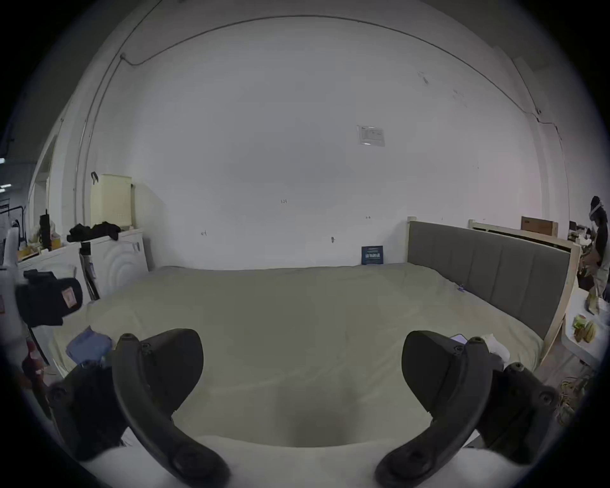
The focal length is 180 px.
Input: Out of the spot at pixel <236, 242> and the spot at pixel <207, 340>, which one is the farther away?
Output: the spot at pixel <236, 242>
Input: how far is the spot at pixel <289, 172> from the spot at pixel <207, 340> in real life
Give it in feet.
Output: 3.6ft
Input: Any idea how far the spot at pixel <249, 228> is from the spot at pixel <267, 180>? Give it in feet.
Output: 1.2ft
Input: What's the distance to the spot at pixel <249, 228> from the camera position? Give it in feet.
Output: 4.1ft
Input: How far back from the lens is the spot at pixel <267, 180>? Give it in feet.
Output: 4.0ft
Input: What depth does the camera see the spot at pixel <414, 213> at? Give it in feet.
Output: 4.2ft
